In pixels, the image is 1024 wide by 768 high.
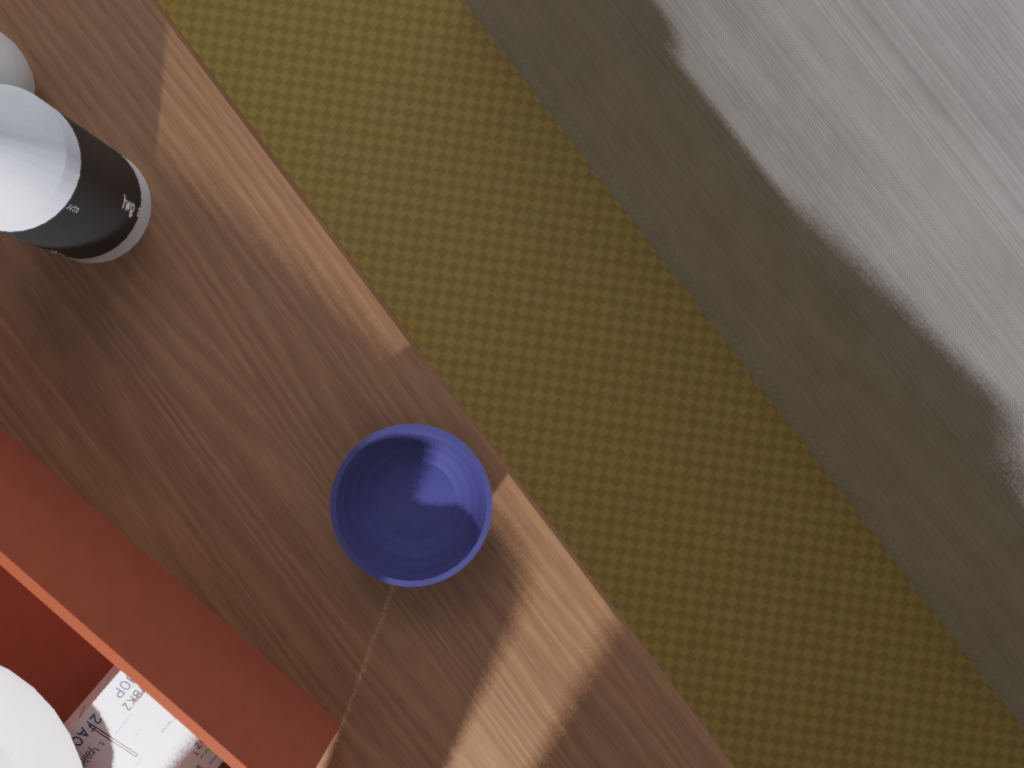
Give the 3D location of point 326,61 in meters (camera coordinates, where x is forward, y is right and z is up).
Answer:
(1.282, -0.235, 0.409)

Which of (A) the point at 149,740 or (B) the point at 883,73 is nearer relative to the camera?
(A) the point at 149,740

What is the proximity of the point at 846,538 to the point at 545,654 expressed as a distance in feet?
2.675

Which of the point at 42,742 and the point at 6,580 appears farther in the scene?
the point at 6,580

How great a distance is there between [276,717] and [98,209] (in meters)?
0.262

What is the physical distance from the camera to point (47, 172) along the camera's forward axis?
0.444m

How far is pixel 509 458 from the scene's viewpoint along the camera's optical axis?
4.135 feet

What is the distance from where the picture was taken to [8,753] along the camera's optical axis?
0.492 metres

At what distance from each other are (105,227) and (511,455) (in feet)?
2.607

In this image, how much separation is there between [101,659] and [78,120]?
0.294m

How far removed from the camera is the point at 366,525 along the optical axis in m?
0.538

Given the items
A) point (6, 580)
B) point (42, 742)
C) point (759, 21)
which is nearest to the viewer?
point (42, 742)

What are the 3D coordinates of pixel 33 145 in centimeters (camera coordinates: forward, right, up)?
(43.7, -20.7, 10.3)

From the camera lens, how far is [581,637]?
545 millimetres

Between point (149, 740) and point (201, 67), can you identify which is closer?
point (149, 740)

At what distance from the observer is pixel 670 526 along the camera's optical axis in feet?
4.123

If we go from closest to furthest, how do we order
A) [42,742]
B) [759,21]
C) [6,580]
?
1. [42,742]
2. [6,580]
3. [759,21]

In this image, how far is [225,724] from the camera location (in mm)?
444

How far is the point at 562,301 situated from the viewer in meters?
1.269

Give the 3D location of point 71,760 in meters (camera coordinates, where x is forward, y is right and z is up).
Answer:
(0.481, -0.209, -0.179)

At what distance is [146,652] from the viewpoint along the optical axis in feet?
1.467

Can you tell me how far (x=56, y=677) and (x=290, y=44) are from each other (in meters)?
0.947
